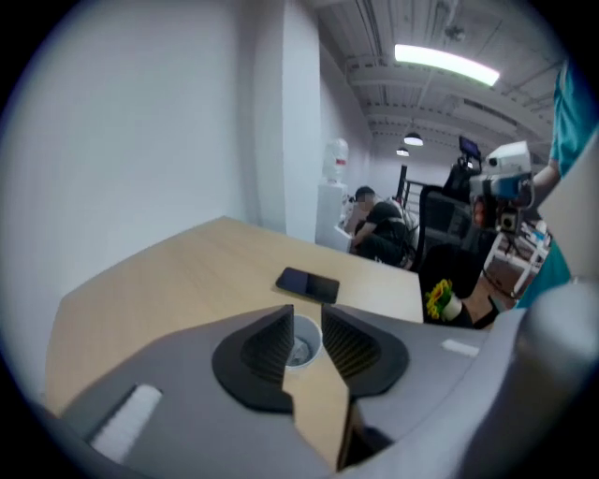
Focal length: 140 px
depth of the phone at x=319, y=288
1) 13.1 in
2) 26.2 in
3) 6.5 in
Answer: 1)
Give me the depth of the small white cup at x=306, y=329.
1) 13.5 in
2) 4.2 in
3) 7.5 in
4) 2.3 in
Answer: 3)
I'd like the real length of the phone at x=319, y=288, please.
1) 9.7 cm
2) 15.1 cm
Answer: 2)
